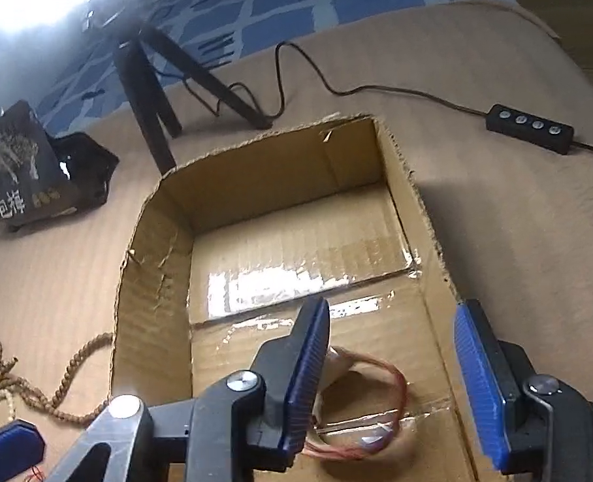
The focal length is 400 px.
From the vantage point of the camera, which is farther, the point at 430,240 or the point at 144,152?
the point at 144,152

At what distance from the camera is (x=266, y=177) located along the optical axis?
275mm

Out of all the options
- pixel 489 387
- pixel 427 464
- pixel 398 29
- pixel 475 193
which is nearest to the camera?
pixel 489 387

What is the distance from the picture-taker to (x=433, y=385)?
0.19 meters

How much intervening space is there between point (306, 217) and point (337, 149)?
5.4cm

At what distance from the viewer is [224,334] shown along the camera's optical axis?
25.6cm

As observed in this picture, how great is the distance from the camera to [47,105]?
0.77 metres

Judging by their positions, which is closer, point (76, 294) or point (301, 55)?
point (76, 294)

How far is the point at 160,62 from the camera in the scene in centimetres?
60.5

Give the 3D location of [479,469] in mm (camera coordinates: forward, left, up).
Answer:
(155, -79, -112)

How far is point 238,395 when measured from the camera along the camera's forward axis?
78 millimetres

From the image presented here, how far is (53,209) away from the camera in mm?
404

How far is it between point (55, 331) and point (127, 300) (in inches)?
6.69

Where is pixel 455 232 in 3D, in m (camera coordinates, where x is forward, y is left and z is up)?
(0.241, -0.100, 0.004)

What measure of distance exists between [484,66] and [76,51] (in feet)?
3.64

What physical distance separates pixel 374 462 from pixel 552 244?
0.542 ft

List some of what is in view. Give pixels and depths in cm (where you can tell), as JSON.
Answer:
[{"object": "open cardboard box", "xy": [147, 270], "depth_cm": 25.3}, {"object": "brown bead necklace", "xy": [56, 394]}, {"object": "black printed bag", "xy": [23, 165]}, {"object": "black tripod", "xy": [154, 113], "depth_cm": 30.4}, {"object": "red-strapped watch", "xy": [369, 407], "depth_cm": 19.8}]

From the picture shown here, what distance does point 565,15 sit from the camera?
2.744 ft
